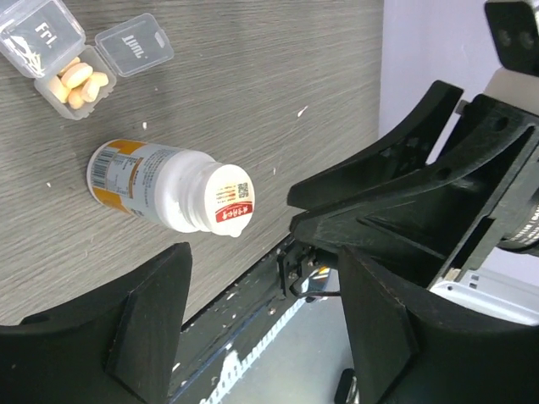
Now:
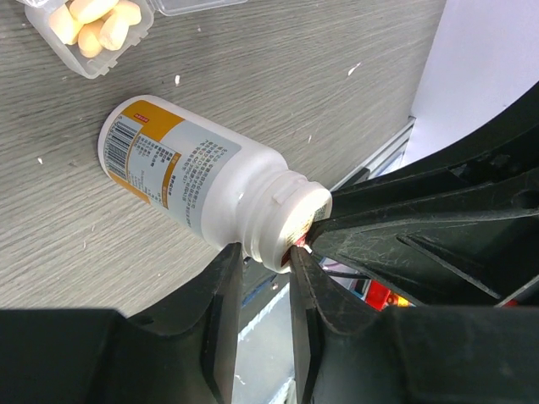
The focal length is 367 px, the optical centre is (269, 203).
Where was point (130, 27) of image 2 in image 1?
[101, 87]
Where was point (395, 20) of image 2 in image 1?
[332, 70]
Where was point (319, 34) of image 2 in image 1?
[260, 85]
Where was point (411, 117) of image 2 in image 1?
hidden
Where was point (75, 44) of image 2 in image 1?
[67, 102]
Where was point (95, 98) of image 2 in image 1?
[84, 140]
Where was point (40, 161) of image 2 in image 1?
[48, 185]
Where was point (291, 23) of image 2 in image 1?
[232, 79]
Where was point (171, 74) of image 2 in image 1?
[139, 121]
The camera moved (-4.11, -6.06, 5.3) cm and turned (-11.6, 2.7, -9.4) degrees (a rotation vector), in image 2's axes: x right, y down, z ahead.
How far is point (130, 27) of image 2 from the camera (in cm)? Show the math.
In image 1: (101, 87)
Lens distortion: small
With the camera's turn undone = (101, 87) rotated by (11.6, -2.7, 9.4) degrees = (92, -37)
Parallax in y = -37 − 27 = -64 px
Pixels from centre = -37 − 203 = -240 px
Depth = (focal length × move down − pixels from centre × move ahead) / parallax = (367 × (-6.06) − (-240) × 5.3) / (-64) = (-2224.02 − (-1272)) / (-64) = -952.02 / (-64) = 14.9 cm
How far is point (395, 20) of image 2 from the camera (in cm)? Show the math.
In image 1: (332, 70)
Lens distortion: small
With the camera's turn undone = (332, 70) rotated by (11.6, -2.7, 9.4) degrees = (349, -8)
Parallax in x = 349 − 395 = -46 px
Pixels from centre = 349 − 269 = 80 px
Depth = (focal length × move right − pixels from centre × move ahead) / parallax = (367 × (-4.11) − 80 × 5.3) / (-46) = (-1508.37 − 424) / (-46) = -1932.37 / (-46) = 42.0 cm
